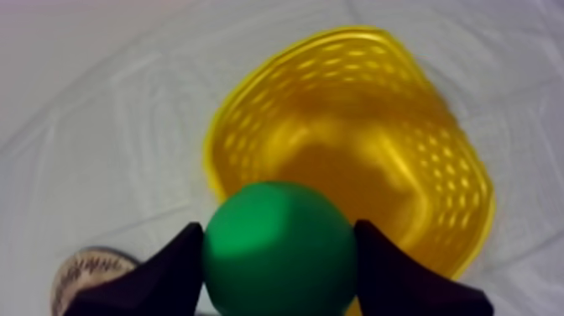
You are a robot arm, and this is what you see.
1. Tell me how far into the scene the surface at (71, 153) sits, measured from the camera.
16.0 in
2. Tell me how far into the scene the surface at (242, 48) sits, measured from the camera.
14.4 in
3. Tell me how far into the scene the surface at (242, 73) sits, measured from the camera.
14.3 in
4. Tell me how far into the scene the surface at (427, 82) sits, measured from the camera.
8.6 in
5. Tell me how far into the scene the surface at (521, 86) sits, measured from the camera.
11.6 in
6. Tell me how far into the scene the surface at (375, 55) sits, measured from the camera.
10.0 in
